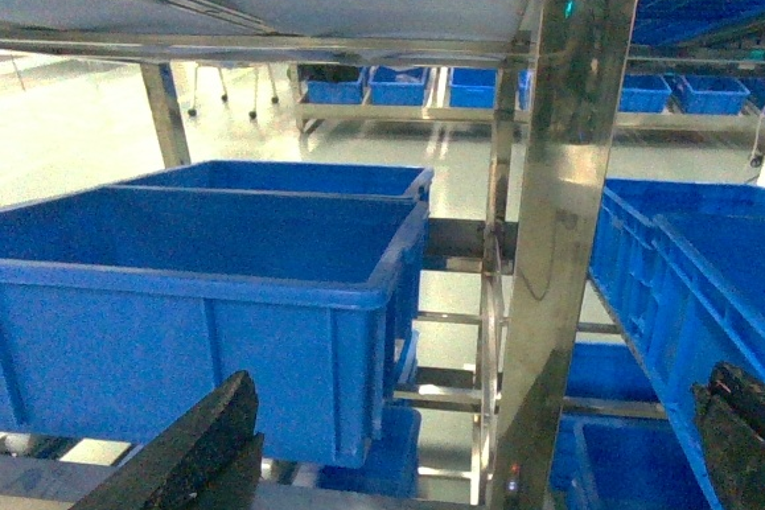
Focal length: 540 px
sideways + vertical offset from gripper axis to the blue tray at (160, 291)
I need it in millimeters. 216 millimeters left / 149 millimeters down
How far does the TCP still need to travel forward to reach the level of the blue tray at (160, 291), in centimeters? 26.9 centimeters
